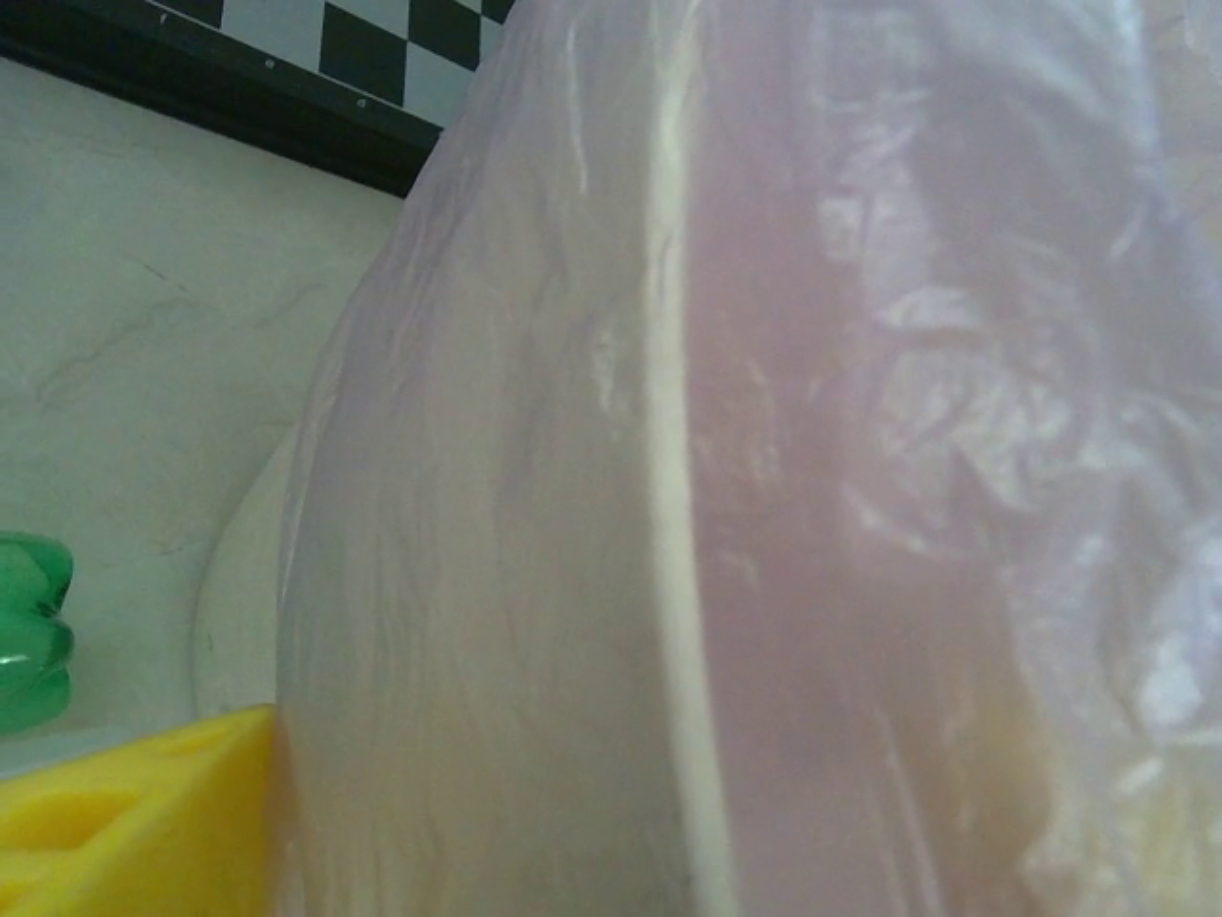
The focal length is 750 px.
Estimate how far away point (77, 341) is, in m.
0.282
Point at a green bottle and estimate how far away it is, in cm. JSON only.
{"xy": [35, 564], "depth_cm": 22.1}
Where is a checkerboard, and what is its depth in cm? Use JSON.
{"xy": [405, 52], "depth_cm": 35.9}
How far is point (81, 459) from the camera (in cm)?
27.4
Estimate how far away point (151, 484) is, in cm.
28.6
